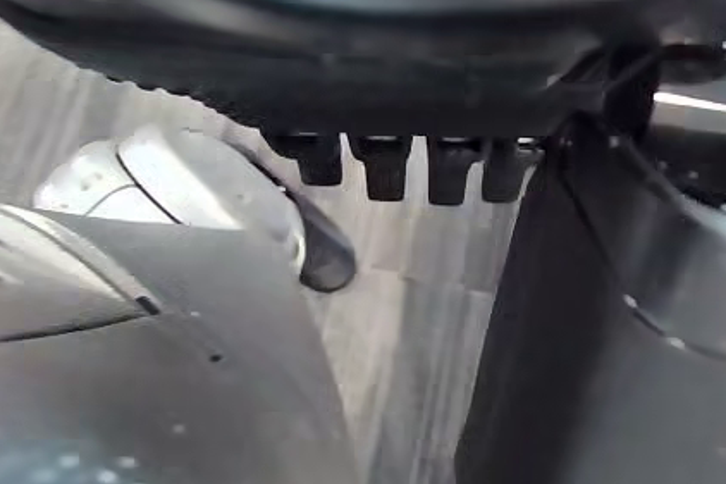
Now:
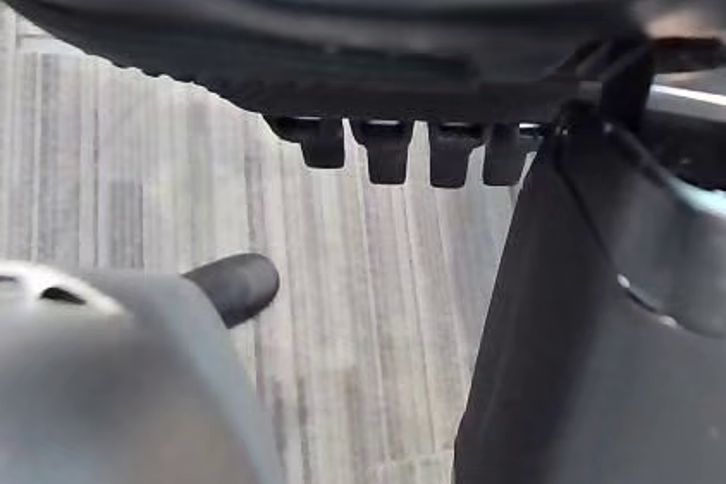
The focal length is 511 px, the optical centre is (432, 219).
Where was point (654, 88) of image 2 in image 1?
moved
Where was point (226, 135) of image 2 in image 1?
hidden
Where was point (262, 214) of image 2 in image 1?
hidden
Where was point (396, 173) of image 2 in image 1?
on the gripper
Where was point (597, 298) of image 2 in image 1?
on the gripper
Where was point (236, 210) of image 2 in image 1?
hidden
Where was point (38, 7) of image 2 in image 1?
on the gripper
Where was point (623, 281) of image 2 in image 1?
moved
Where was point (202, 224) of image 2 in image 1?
hidden
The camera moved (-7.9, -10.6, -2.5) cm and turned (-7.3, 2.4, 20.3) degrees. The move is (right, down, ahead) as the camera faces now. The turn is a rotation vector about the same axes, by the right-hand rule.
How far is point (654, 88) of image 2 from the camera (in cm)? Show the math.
In image 1: it moved, so can't triangulate
Depth by eye ≈ 5.4 cm
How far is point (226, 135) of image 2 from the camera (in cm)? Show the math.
In image 1: hidden, so can't triangulate
Depth by eye ≈ 56.7 cm
